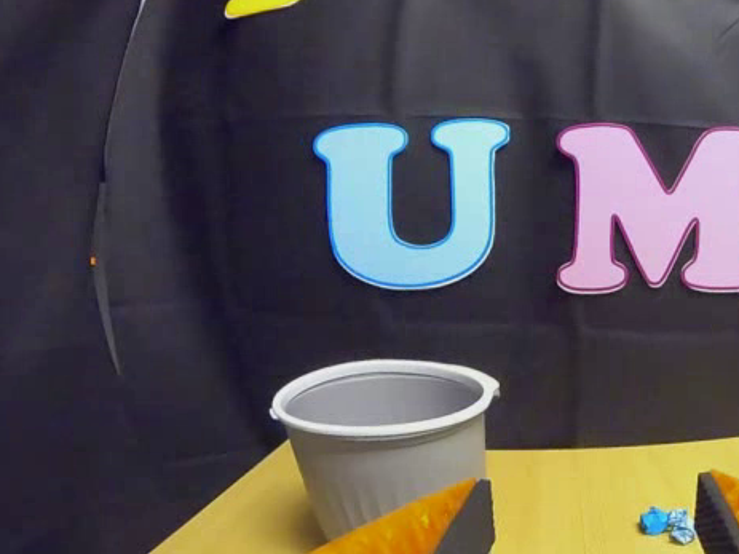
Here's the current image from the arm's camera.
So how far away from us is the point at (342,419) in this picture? The camera is 57.2 cm from the point at (342,419).
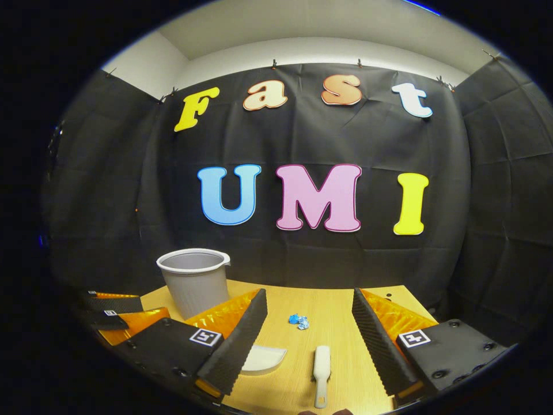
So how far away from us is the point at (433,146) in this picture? The camera is 58.0 cm from the point at (433,146).
